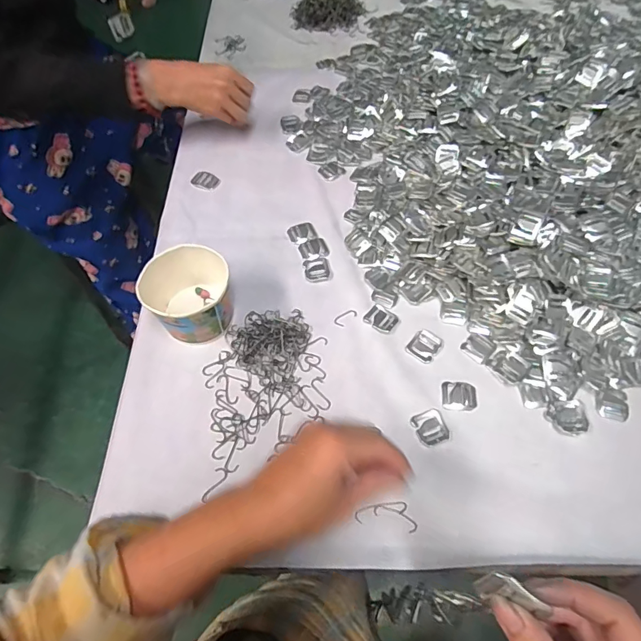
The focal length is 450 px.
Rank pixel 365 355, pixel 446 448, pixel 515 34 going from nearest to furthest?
pixel 446 448 < pixel 365 355 < pixel 515 34

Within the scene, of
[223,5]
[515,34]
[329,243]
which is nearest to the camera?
[329,243]

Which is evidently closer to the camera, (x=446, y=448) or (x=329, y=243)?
(x=446, y=448)

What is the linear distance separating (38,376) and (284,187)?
1.132 m

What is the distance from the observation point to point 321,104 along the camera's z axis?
2.347 ft

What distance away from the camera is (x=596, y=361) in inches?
19.12

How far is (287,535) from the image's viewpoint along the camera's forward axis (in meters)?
0.295

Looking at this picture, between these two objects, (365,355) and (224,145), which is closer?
(365,355)

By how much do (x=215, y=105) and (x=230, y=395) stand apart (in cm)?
39.8

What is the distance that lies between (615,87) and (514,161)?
170mm

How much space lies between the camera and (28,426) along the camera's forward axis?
129.9 cm

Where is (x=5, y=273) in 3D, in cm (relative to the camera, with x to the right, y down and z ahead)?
(-107.4, -16.1, 153.1)

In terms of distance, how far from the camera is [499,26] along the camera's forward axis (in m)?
0.703

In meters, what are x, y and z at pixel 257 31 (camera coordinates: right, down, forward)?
(-0.119, -0.546, 0.849)

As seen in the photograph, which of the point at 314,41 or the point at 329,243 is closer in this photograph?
the point at 329,243

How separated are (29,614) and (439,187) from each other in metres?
0.581

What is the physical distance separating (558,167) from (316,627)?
61.6 centimetres

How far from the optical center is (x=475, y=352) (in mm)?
504

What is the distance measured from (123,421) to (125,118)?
2.099ft

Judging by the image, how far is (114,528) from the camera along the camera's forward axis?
0.313 meters

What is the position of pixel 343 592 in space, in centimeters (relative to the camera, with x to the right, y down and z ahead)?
(2.9, 34.4, 56.7)

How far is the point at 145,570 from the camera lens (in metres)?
0.284

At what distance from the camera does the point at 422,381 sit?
1.591ft
